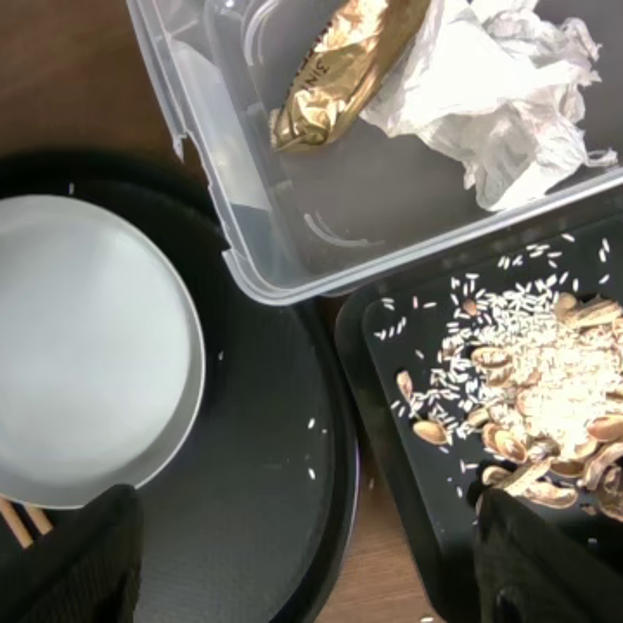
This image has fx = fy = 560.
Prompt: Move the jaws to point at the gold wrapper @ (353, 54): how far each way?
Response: Right by 23 mm; up by 71 mm.

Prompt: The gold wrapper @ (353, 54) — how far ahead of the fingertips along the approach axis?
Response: About 243 mm.

